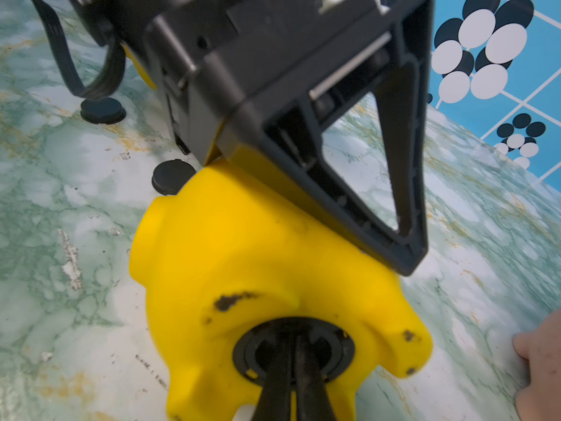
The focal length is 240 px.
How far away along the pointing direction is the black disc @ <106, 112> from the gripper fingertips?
about 0.181m
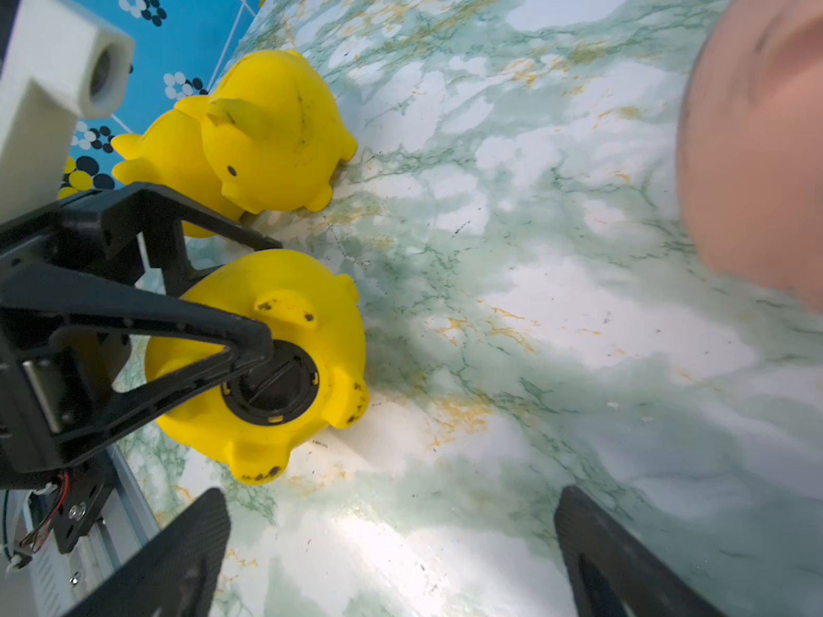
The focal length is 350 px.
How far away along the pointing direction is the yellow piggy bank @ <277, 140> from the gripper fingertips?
about 0.215m
